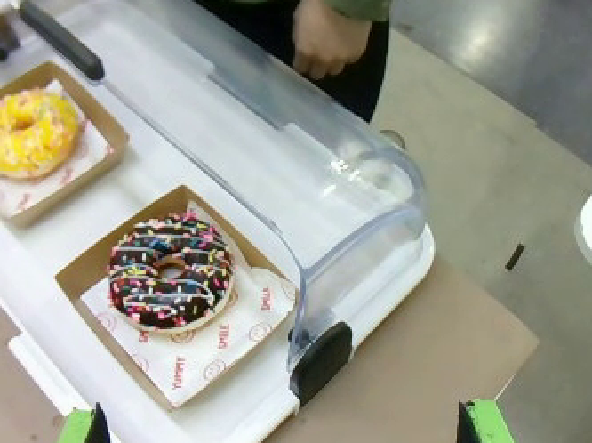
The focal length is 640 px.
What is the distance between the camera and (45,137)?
52.8 cm

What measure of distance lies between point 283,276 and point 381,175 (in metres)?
0.137

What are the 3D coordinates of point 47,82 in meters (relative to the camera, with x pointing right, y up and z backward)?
(-0.246, 0.136, -0.593)

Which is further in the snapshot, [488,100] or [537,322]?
[488,100]

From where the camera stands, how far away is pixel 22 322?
454 millimetres

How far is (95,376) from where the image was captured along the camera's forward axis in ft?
1.480

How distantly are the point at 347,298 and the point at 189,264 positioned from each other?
12.4cm

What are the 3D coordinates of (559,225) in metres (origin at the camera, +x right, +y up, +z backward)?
(0.703, -0.010, -1.622)

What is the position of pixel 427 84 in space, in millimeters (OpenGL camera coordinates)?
(392, 411, -1869)

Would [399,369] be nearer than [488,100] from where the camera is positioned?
Yes

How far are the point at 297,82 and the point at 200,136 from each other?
0.089m

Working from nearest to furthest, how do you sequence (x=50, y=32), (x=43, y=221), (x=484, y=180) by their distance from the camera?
1. (x=50, y=32)
2. (x=43, y=221)
3. (x=484, y=180)

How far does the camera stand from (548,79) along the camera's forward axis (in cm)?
194.3

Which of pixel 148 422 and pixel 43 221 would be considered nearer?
pixel 148 422

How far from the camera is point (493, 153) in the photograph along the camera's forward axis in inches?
68.60

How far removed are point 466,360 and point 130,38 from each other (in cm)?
34.3

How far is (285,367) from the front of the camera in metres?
0.462

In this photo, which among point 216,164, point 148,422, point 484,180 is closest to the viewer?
point 216,164

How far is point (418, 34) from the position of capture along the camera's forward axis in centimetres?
199.7

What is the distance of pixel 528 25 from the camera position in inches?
82.15

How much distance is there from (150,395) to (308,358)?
12.7 centimetres

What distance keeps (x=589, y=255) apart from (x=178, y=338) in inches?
14.66

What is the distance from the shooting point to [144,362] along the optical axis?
1.492 feet
